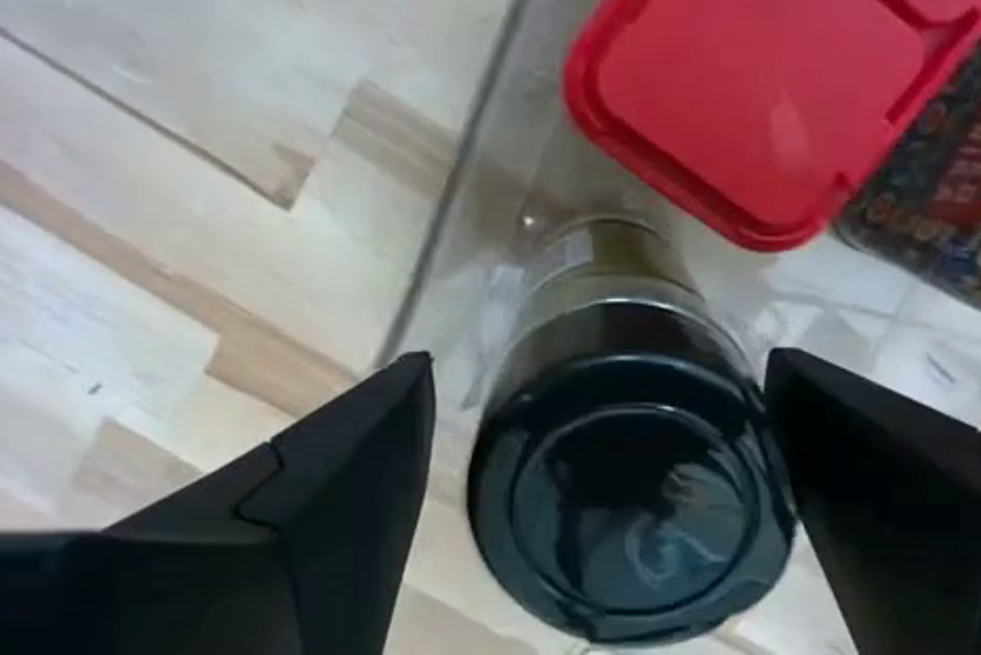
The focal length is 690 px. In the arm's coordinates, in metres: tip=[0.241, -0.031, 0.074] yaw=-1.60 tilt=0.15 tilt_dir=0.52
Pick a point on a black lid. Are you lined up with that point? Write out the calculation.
Black lid: pixel (632, 498)
Going straight down, the gripper lands at: (617, 390)
Error right in the picture: about 0.001 m
Error up in the picture: about -0.003 m
Picture right, in the arm's axes = (cos(yaw), sin(yaw)) = (cos(-1.60), sin(-1.60)) = (-0.029, -1.000)
Picture up, in the arm's axes = (-sin(yaw), cos(yaw)) = (1.000, -0.029)
Move = error right * picture right + error up * picture up = 0.001 * (-0.029, -1.000) + (-0.003) * (1.000, -0.029) = (-0.003, -0.001) m
Target = tip + move = (0.241, -0.031) + (-0.003, -0.001) = (0.238, -0.032) m
Distance to move = sqrt((-0.003)^2 + (-0.001)^2) = 0.003 m
Lined up (within 0.02 m)? 0.003 < 0.02, so yes
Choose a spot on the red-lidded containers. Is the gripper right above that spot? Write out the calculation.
Red-lidded containers: pixel (807, 43)
Going straight down, the gripper lands at: (617, 390)
Error right in the picture: about 0.024 m
Error up in the picture: about 0.053 m
Picture right, in the arm's axes = (cos(yaw), sin(yaw)) = (cos(-1.60), sin(-1.60)) = (-0.029, -1.000)
Picture up, in the arm's axes = (-sin(yaw), cos(yaw)) = (1.000, -0.029)
Move = error right * picture right + error up * picture up = 0.024 * (-0.029, -1.000) + 0.053 * (1.000, -0.029) = (0.052, -0.026) m
Target = tip + move = (0.241, -0.031) + (0.052, -0.026) = (0.293, -0.057) m
Distance to move = sqrt(0.052^2 + (-0.026)^2) = 0.058 m
Lined up (within 0.02 m)? 0.058 >= 0.02, so no
